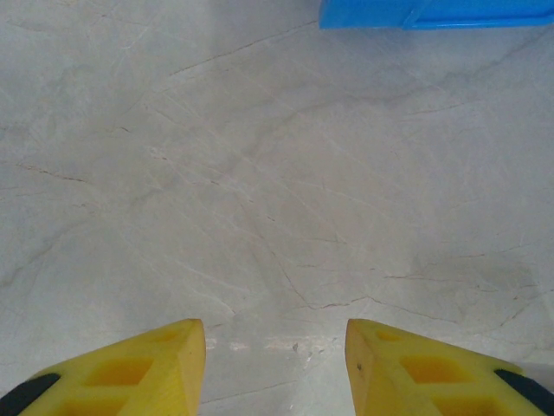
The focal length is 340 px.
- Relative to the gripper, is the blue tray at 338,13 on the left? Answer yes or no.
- No
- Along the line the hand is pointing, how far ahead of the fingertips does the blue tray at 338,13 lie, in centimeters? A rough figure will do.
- 10 centimeters
